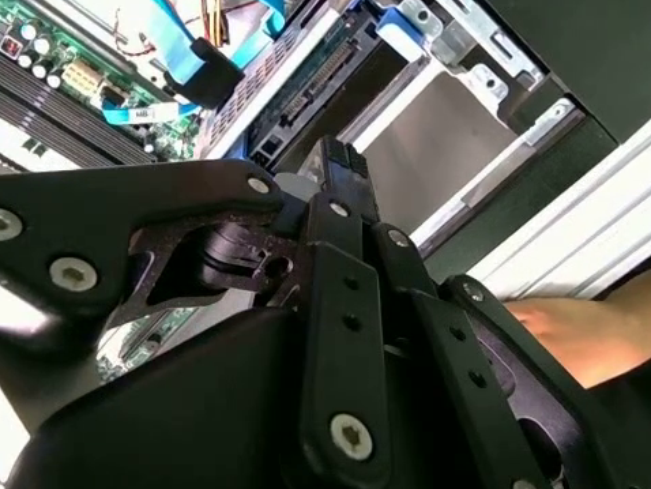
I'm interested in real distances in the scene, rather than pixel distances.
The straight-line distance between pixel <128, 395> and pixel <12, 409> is 0.015 m.
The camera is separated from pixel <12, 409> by 0.065 m.
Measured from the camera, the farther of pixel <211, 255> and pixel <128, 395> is pixel <211, 255>.
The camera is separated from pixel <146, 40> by 0.296 m.
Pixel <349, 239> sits 0.116 m from the camera.
